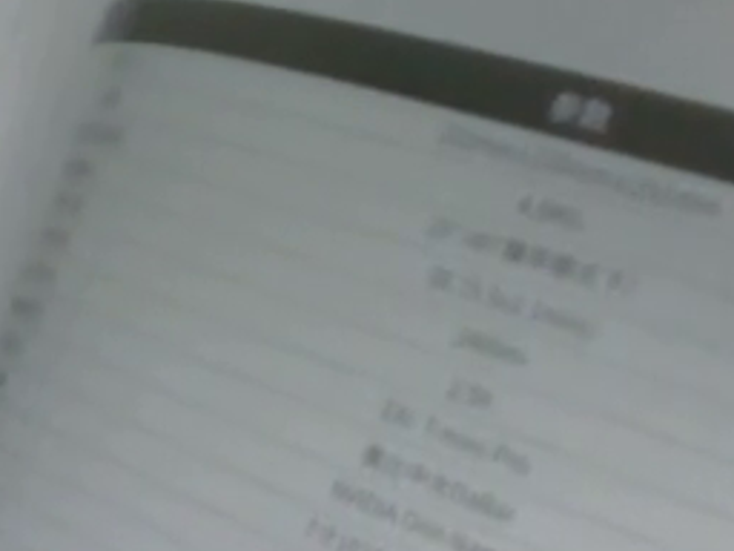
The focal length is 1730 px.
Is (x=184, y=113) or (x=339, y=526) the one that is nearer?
(x=339, y=526)

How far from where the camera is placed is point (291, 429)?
0.743ft

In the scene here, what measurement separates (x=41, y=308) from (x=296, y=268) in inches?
2.05

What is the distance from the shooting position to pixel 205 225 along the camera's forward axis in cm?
24.5

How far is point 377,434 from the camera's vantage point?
22.0 cm

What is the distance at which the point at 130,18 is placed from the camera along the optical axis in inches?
11.16

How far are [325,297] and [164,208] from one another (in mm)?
35

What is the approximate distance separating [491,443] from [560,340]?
0.049ft

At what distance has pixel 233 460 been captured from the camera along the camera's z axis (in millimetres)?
230

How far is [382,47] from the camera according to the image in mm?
237

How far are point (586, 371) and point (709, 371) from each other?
14mm

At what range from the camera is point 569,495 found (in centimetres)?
20.8

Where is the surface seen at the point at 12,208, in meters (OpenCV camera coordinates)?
(-0.060, -0.012, 0.291)

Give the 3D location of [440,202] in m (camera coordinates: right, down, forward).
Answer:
(0.009, -0.009, 0.226)

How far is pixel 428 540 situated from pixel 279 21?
8.0 cm

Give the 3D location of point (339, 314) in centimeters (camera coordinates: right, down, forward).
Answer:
(-0.3, 0.5, 22.8)

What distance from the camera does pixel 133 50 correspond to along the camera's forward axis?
278 mm

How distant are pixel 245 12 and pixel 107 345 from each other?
53 millimetres

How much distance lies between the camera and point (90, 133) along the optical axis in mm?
278
